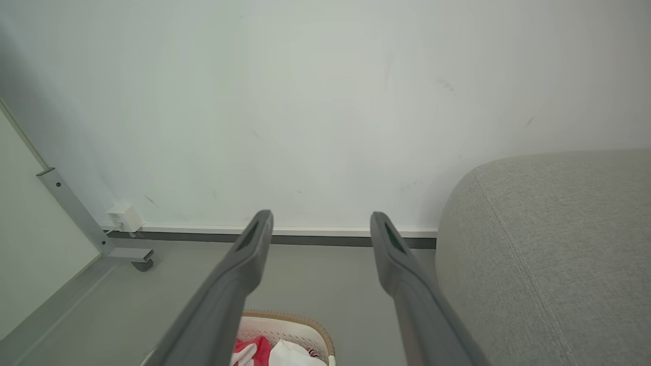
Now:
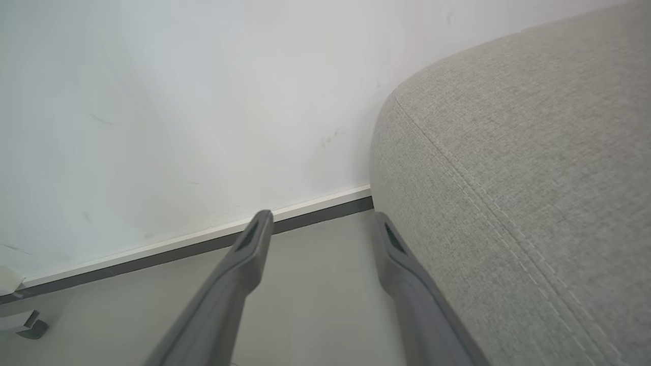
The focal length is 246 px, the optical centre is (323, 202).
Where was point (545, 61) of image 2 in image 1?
[582, 185]
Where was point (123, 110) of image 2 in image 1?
[274, 131]
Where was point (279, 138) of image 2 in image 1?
[373, 175]
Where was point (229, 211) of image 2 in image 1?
[314, 218]
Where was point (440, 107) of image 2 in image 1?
[506, 195]
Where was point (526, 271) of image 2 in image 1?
[531, 296]
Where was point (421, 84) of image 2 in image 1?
[497, 173]
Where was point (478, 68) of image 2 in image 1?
[538, 176]
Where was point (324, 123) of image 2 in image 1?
[410, 173]
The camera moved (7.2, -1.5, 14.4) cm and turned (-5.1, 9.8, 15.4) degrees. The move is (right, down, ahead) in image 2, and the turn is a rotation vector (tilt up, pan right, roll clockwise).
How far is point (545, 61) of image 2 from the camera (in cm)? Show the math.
In image 1: (582, 185)
Lens distortion: too large to triangulate
Depth ≈ 17.5 cm
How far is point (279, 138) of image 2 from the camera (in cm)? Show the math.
In image 1: (373, 175)
Lens distortion: small
Without the rotation = (373, 175) rotated by (5.1, -9.8, -15.4) degrees = (319, 147)
Shift in x = 319 - 279 = 40 px
Pixels from centre = 319 - 323 = -4 px
Depth = (focal length · move right - pixels from centre · move ahead) / shift = (246 · 7.2 - (-4) · 14.4) / 40 = (1771.2 - (-57.6)) / 40 = 1828.8 / 40 = 45.7 cm
